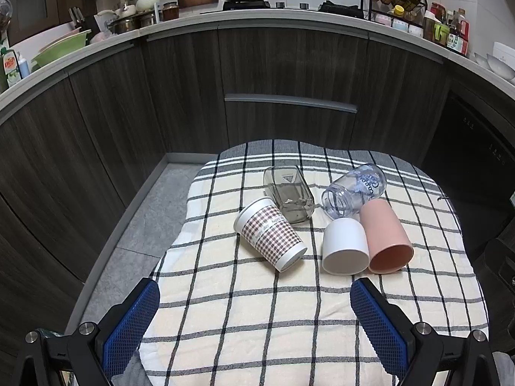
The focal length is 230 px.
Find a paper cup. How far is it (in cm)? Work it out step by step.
Location: (260, 222)
Opposite edges: (256, 249), (286, 219)
Size in the image = √((286 − 256)² + (249 − 219)²) = 42 px
Physical size ≈ 5.9 cm
Depth = focal length × physical size / size in the image = 230 × 5.9 / 42 = 32.3 cm
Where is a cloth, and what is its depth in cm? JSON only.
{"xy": [258, 355], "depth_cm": 24.9}
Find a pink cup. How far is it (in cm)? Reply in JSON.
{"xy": [384, 238], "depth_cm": 28.4}
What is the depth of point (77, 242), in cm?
66.2
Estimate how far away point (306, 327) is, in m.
0.27
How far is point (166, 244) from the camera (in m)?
0.95
